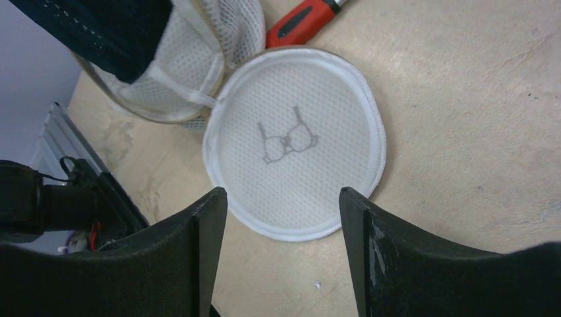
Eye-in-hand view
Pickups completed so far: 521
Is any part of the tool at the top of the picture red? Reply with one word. Yes
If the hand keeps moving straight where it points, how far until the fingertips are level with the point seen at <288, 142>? 9.3 centimetres
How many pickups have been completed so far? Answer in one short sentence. So far, 521 pickups have been completed.
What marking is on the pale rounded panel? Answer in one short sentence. It has a grey outline that looks like a pair of glasses.
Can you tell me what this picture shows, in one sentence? A pale rounded panel with a drawing of glasses lies on a beige speckled surface, near a mesh-sided item and a red-handled object, with dark gripper fingers in the foreground.
